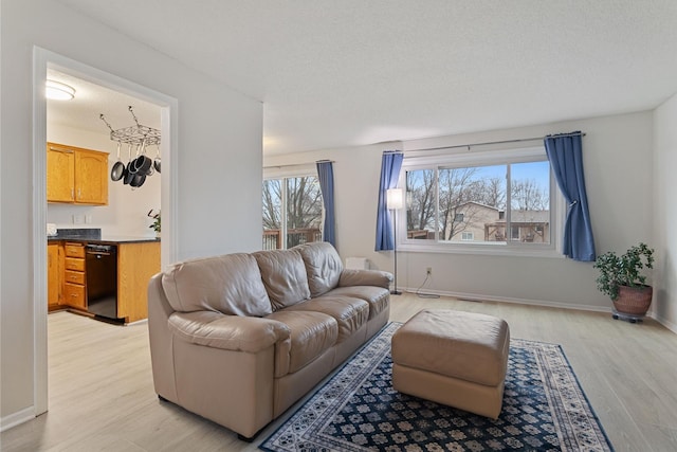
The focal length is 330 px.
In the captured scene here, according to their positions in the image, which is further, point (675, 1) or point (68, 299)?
point (68, 299)

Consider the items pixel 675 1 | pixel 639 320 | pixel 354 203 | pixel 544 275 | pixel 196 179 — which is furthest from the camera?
pixel 354 203

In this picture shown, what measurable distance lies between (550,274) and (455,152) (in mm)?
2049

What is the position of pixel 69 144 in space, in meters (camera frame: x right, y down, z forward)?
(-3.58, -1.08, 4.45)

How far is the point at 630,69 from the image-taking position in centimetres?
280

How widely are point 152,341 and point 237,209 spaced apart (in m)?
1.60

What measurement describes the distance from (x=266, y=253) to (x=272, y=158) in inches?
162

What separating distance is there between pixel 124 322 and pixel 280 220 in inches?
133

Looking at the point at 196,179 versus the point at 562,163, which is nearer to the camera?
the point at 196,179

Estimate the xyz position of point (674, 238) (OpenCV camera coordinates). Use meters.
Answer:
(3.37, 0.13, 3.36)

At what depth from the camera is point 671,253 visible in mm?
3426

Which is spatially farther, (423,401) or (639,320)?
(639,320)

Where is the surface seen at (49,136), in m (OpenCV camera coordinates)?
(-3.70, -1.15, 4.28)

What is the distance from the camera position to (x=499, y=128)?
451cm

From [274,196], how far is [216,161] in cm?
349

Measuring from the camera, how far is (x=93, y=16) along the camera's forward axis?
213cm

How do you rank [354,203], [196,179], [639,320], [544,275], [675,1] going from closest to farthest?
[675,1] < [196,179] < [639,320] < [544,275] < [354,203]

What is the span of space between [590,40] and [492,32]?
29.1 inches

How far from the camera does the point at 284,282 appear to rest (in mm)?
2650

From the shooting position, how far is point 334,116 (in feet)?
13.4

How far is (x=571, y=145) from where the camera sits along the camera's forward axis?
4098 mm

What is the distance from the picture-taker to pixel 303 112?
13.0ft

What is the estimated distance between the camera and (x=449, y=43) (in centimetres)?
241
